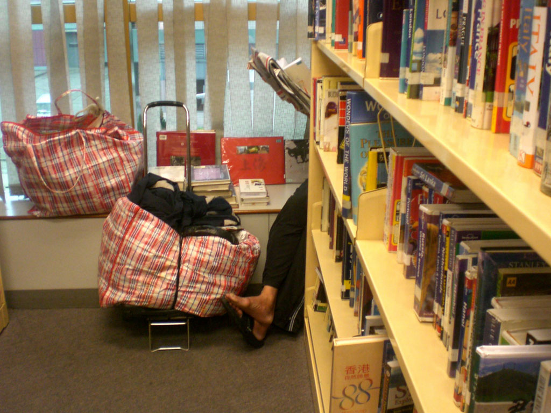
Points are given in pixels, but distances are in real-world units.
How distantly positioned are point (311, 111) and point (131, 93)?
1.25 metres

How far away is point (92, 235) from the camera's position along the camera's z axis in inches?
96.5

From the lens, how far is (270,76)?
2.16 metres

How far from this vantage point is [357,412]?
1.16 meters

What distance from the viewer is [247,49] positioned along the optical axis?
277 centimetres

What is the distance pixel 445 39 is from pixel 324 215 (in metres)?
1.18

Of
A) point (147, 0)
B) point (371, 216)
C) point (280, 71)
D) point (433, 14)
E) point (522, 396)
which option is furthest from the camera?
point (147, 0)

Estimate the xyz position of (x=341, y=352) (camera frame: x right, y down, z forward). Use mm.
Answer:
(130, 287, 1072)

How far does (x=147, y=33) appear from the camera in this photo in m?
2.72

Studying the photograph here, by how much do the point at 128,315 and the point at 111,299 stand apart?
0.11m

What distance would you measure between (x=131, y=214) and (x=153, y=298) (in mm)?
334

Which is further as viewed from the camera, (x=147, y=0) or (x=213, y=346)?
(x=147, y=0)

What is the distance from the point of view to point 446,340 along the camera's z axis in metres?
0.85

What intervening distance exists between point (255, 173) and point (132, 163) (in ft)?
2.19

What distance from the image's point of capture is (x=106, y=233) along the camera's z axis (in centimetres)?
221

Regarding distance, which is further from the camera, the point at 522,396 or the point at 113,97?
the point at 113,97

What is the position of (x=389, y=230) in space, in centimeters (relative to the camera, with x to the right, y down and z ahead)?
(24, 5, 114)

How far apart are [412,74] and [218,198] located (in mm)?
1544

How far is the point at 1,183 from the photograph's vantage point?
9.05 ft

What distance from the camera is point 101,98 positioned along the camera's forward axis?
9.16ft

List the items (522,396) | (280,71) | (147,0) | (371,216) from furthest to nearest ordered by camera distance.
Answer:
1. (147,0)
2. (280,71)
3. (371,216)
4. (522,396)

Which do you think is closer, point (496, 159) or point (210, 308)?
point (496, 159)

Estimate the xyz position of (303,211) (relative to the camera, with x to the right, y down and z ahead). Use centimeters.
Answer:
(12, 2, 230)
